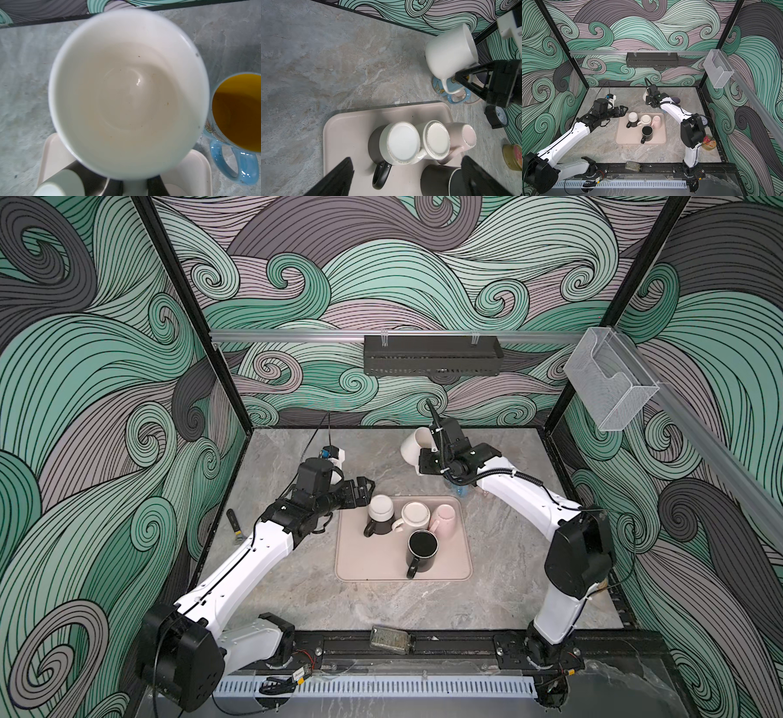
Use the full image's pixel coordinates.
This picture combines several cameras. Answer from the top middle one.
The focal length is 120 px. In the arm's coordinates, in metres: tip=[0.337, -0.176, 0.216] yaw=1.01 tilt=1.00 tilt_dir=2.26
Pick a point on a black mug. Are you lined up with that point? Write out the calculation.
Black mug: pixel (437, 178)
Where the gripper would land, going straight down: (364, 159)
Error right in the picture: about 0.154 m
Error up in the picture: about -0.036 m
Picture right, in the arm's axes = (cos(yaw), sin(yaw)) = (cos(1.01), sin(1.01)) = (0.532, 0.847)
Picture up, in the arm's axes = (-sin(yaw), cos(yaw)) = (-0.847, 0.532)
Move = error right * picture right + error up * picture up = 0.154 * (0.532, 0.847) + (-0.036) * (-0.847, 0.532) = (0.112, 0.111) m
Target = tip + move = (0.337, -0.176) + (0.112, 0.111) = (0.449, -0.065) m
Length of the move = sqrt(0.112^2 + 0.111^2) = 0.158 m
Lined up (within 0.02 m)? 0.158 >= 0.02, so no
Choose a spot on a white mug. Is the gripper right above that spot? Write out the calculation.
White mug: pixel (450, 49)
Where the gripper would land, going straight down: (364, 159)
Error right in the picture: about 0.103 m
Error up in the picture: about 0.178 m
Picture right, in the arm's axes = (cos(yaw), sin(yaw)) = (cos(1.01), sin(1.01)) = (0.532, 0.847)
Picture up, in the arm's axes = (-sin(yaw), cos(yaw)) = (-0.847, 0.532)
Move = error right * picture right + error up * picture up = 0.103 * (0.532, 0.847) + 0.178 * (-0.847, 0.532) = (-0.096, 0.182) m
Target = tip + move = (0.337, -0.176) + (-0.096, 0.182) = (0.241, 0.006) m
Length of the move = sqrt((-0.096)^2 + 0.182^2) = 0.206 m
Lined up (within 0.02 m)? 0.206 >= 0.02, so no
